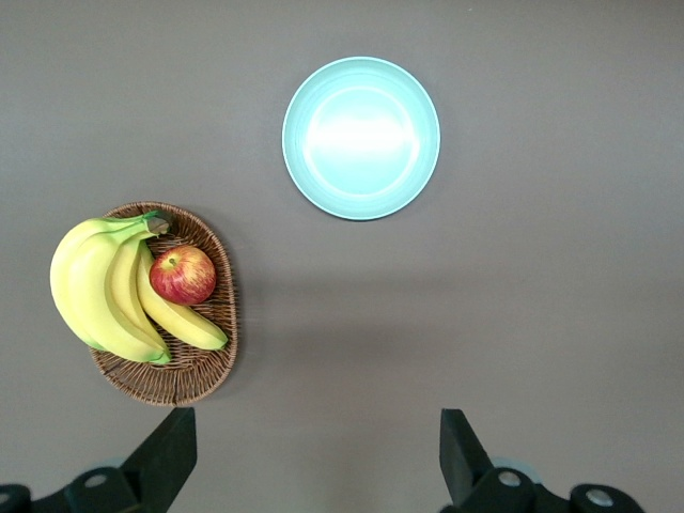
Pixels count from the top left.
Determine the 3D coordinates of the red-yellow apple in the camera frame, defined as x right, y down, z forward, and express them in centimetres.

[-19.6, 1.4, 49.6]

